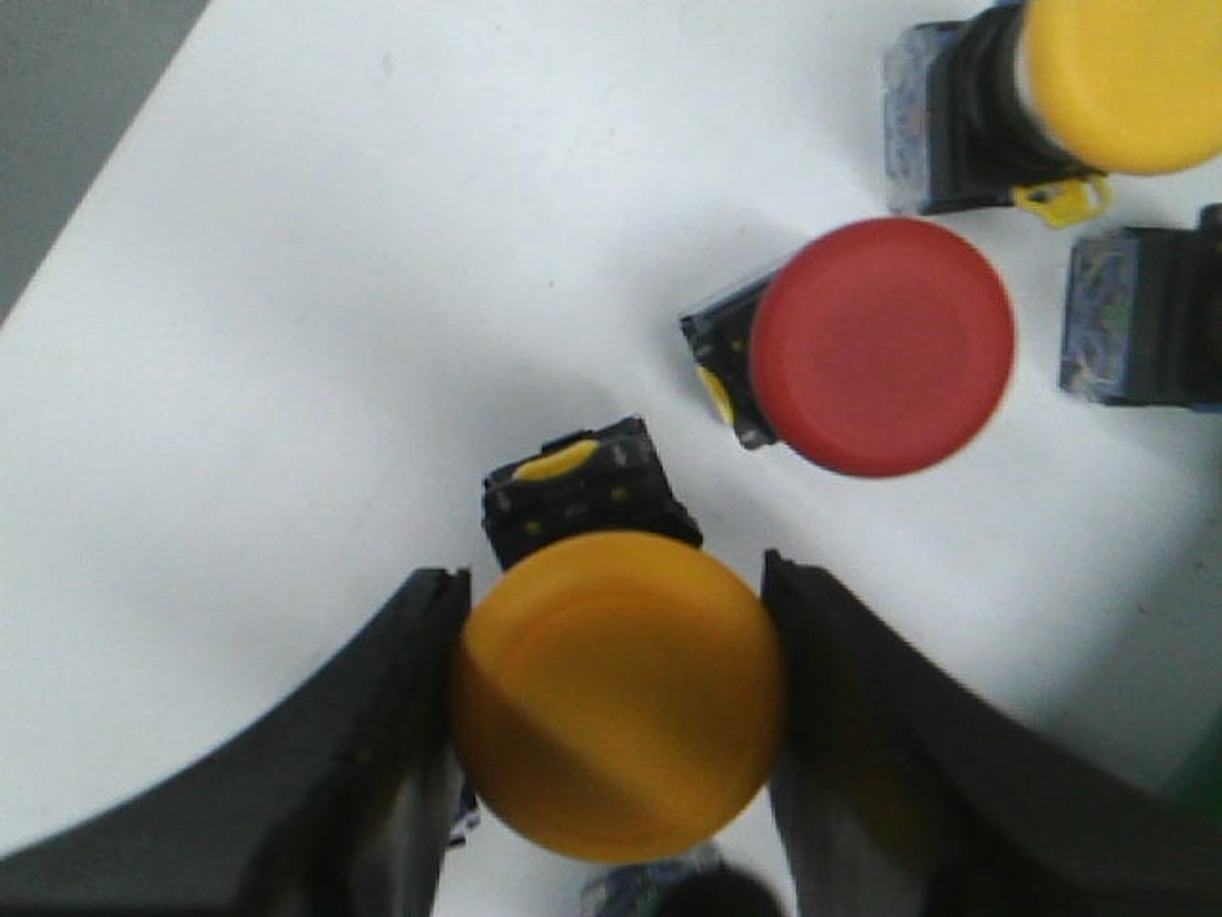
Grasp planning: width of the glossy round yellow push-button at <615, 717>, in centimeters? 4cm
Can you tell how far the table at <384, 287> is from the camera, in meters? 0.20m
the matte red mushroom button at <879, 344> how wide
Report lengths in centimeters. 4cm
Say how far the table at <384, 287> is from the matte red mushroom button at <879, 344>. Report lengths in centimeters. 11cm
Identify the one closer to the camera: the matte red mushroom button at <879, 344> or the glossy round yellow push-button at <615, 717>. the glossy round yellow push-button
